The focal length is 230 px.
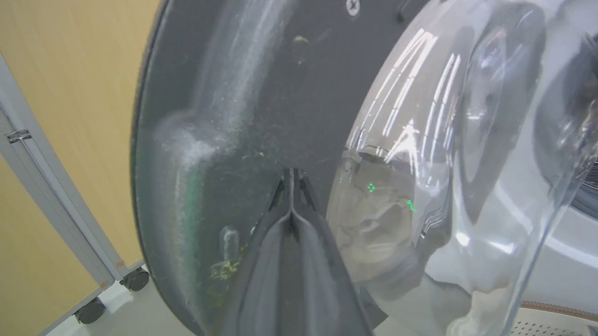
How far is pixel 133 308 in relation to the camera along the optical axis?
620 millimetres

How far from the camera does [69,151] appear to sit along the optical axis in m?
0.495

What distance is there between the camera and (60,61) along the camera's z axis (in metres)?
0.439

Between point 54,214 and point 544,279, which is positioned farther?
point 54,214

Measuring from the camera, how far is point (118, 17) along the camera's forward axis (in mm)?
478

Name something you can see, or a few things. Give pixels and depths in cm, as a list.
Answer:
- yellow wall panel (70,93): 46.6 cm

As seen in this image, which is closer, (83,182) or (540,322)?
(540,322)

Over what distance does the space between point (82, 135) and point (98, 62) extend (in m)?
0.170

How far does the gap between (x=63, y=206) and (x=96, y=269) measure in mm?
199

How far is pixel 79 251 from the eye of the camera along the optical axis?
0.554 m

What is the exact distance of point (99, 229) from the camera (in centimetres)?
57.6

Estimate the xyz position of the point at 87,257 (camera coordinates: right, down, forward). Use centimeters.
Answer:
(-54.4, 24.6, 56.9)

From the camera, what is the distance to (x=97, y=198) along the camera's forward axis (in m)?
0.557

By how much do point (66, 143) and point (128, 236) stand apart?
292mm

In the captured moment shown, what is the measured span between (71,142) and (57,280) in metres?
0.353

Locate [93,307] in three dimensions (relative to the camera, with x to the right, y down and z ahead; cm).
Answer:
(-56.9, 40.7, 60.7)

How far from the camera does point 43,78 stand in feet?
1.406
